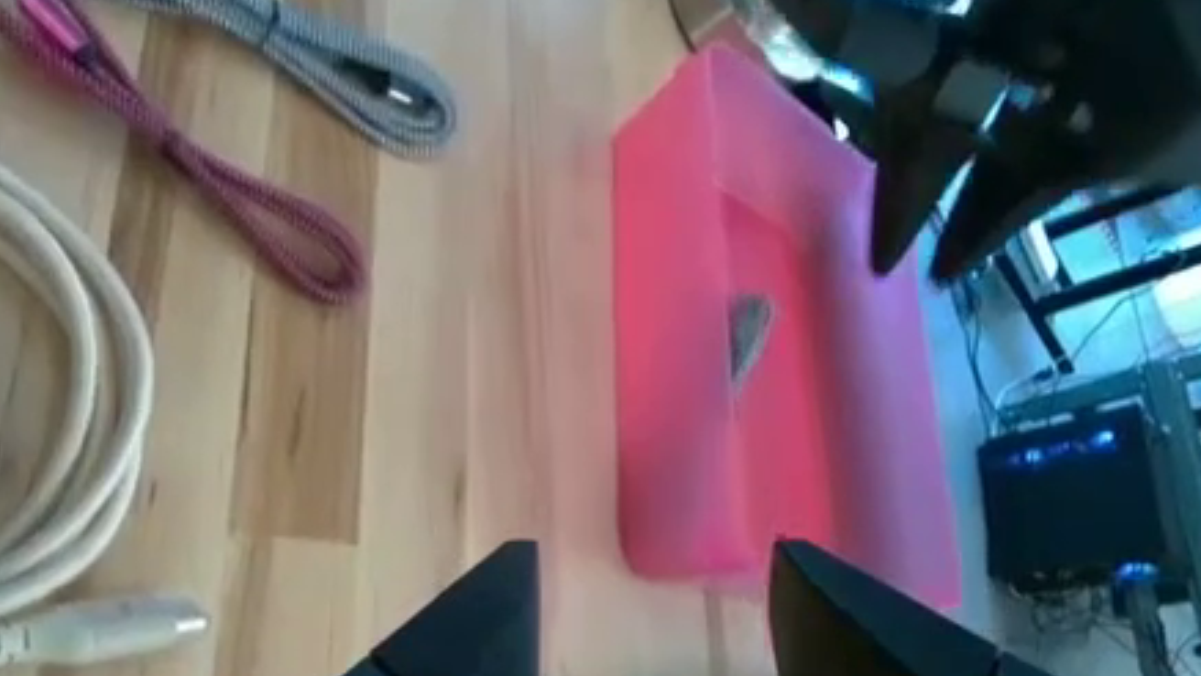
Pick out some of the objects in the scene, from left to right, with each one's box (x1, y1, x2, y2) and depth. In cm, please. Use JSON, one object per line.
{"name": "pink plastic bin", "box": [613, 47, 959, 610], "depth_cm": 51.3}
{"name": "black box", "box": [978, 407, 1165, 591], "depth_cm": 264.7}

